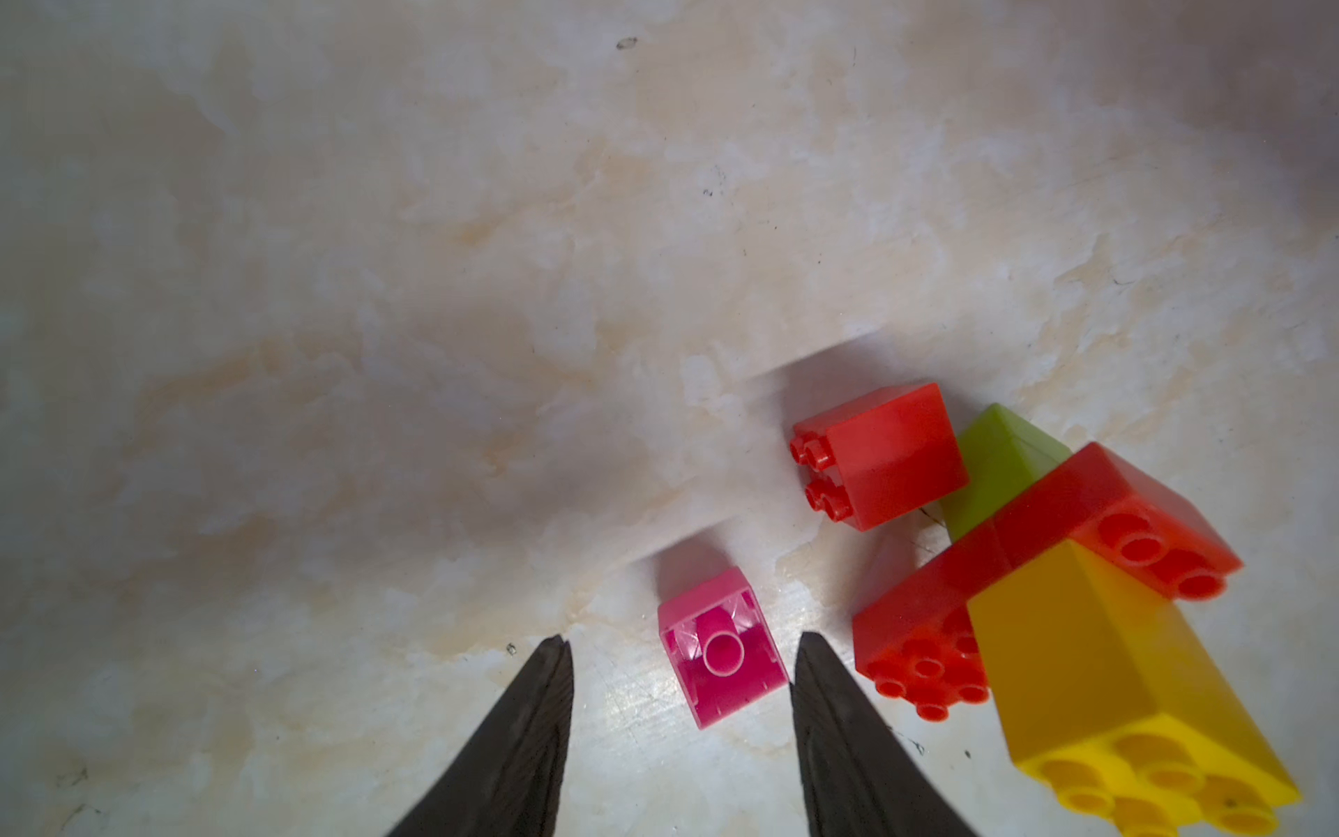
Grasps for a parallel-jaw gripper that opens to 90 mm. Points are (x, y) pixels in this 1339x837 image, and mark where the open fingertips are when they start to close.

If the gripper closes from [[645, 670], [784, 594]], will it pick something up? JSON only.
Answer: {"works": true}

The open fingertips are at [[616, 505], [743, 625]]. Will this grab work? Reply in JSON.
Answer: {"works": false, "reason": "finger_hits_object"}

